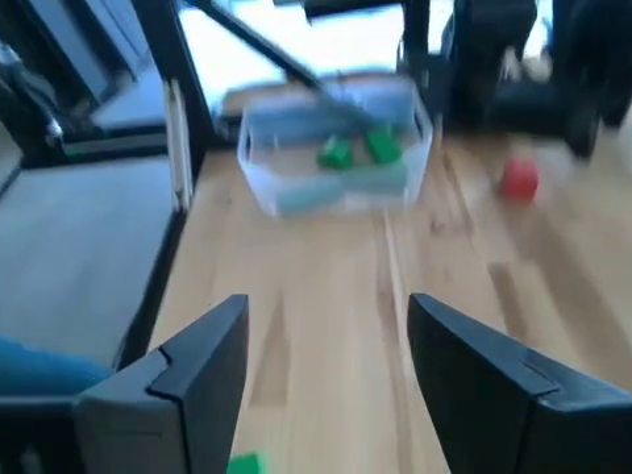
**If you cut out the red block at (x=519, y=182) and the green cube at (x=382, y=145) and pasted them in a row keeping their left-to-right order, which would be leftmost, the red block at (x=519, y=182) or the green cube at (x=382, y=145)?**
The green cube

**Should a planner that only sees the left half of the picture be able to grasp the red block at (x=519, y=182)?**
No

